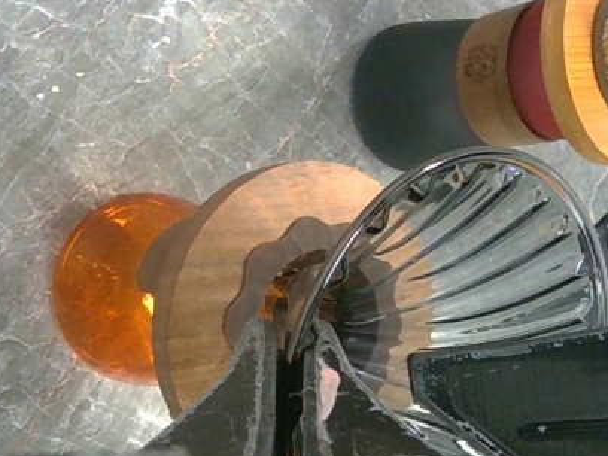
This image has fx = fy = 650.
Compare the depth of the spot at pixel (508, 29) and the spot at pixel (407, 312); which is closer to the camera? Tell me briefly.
I'd say the spot at pixel (407, 312).
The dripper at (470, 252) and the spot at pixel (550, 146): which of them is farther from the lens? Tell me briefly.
Probably the spot at pixel (550, 146).
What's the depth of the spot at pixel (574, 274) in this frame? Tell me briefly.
It's 18.0 centimetres away.
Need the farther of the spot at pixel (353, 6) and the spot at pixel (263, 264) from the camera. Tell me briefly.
My answer is the spot at pixel (353, 6).
